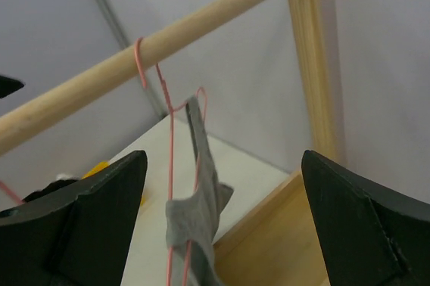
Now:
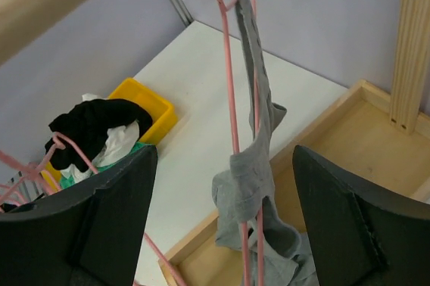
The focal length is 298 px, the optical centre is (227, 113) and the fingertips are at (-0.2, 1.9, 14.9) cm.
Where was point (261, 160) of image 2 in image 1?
[194, 213]
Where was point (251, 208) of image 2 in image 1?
[176, 238]
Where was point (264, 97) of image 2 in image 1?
[207, 173]
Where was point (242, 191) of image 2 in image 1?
[171, 225]
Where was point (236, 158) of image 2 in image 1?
[169, 202]
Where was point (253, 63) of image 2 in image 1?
[197, 147]
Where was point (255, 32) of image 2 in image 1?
[202, 126]
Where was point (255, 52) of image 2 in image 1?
[199, 140]
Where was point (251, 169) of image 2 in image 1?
[180, 212]
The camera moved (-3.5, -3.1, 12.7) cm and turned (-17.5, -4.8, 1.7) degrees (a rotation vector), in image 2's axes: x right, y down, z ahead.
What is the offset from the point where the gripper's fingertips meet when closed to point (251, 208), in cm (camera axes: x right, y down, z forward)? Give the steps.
Match in image 1: (176, 238)
Lens distortion: small
Without the rotation = (176, 238) rotated by (17.5, 4.8, -1.7) degrees = (206, 141)
Parallax in y = 141 − 208 = -67 px
Pixels from centre = 141 − 113 = 28 px
Depth = (focal length × move down − pixels from centre × move ahead) ÷ parallax = (298 × (-3.1) − 28 × 12.7) ÷ (-67) = (-923.8 − 355.6) ÷ (-67) = -1279.4 ÷ (-67) = 19.1 cm
Right of the camera = (x − centre x) × depth ÷ focal length = (251 − 227) × 19.1 ÷ 298 = 1.5 cm
Down from the camera = (y − centre y) × depth ÷ focal length = (208 − 113) × 19.1 ÷ 298 = 6.1 cm
Offset = (right, down, depth) − fingertips = (1.5, 6.1, 19.1) − (-0.2, 1.9, 14.9) = (1.7, 4.2, 4.2) cm
Between the fingers? no
